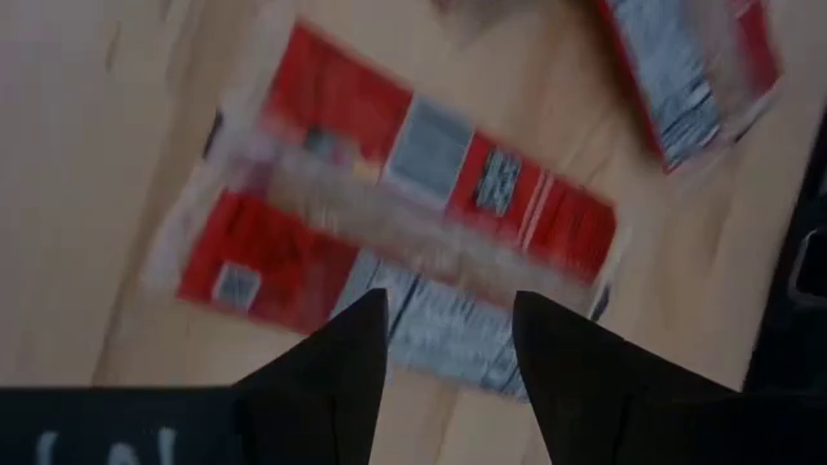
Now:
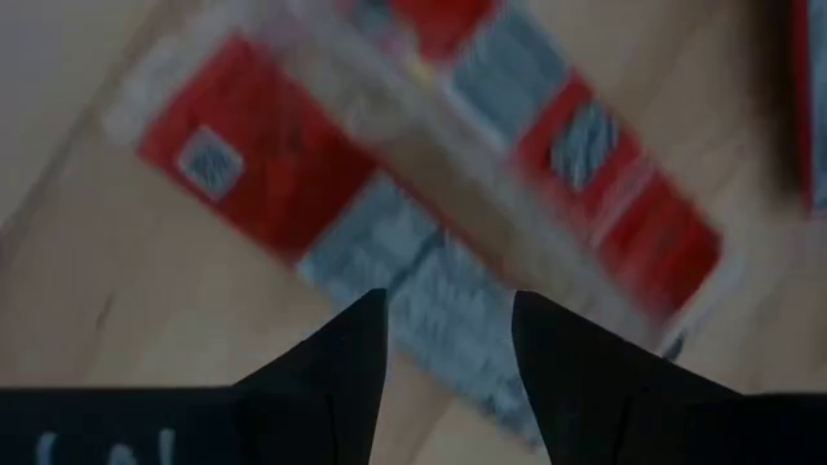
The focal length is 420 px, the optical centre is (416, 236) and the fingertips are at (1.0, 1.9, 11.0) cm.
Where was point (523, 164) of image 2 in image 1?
[457, 210]
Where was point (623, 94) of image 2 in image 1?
[515, 130]
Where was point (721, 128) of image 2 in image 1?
[591, 127]
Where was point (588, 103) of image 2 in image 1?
[495, 151]
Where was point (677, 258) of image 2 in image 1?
[586, 238]
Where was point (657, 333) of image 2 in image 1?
[588, 296]
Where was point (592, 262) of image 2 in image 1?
[527, 260]
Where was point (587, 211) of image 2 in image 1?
[513, 226]
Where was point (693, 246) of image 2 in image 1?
[595, 221]
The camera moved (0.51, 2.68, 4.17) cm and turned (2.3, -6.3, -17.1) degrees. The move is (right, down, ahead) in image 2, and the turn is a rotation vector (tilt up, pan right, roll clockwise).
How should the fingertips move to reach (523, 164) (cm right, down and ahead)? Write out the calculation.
Match in image 1: (457, 210)
Lens distortion: small
Without the rotation = (457, 210) rotated by (-2.3, 6.3, 17.1) degrees = (507, 247)
Disparity in y = 247 - 164 = 83 px
Pixels from centre = 247 - 236 = 11 px
Depth = (focal length * move down - pixels from centre * move ahead) / disparity = (420 * 2.68 - 11 * 4.17) / 83 = (1125.6 - 45.87) / 83 = 1079.73 / 83 = 13.0 cm
Right of the camera = (x - centre x) * depth / focal length = (523 - 416) * 13.0 / 420 = 3.3 cm
Down from the camera = (y - centre y) * depth / focal length = (164 - 236) * 13.0 / 420 = -2.2 cm
Offset = (right, down, depth) - fingertips = (3.3, -2.2, 13.0) - (1.0, 1.9, 11.0) = (2.3, -4.1, 2.0) cm
Would closing now pinch that exact spot? no
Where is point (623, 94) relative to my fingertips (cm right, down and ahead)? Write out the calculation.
Match in image 1: (515, 130)
Lens distortion: small
Without the rotation = (515, 130) rotated by (-2.3, 6.3, 17.1) degrees = (589, 186)
Disparity in y = 186 - 94 = 92 px
Pixels from centre = 186 - 236 = -50 px
Depth = (focal length * move down - pixels from centre * move ahead) / disparity = (420 * 2.68 - (-50) * 4.17) / 92 = (1125.6 - (-208.5)) / 92 = 1334.1 / 92 = 14.5 cm
Right of the camera = (x - centre x) * depth / focal length = (623 - 416) * 14.5 / 420 = 7.1 cm
Down from the camera = (y - centre y) * depth / focal length = (94 - 236) * 14.5 / 420 = -4.9 cm
Offset = (right, down, depth) - fingertips = (7.1, -4.9, 14.5) - (1.0, 1.9, 11.0) = (6.1, -6.8, 3.5) cm
Would closing now pinch that exact spot? no
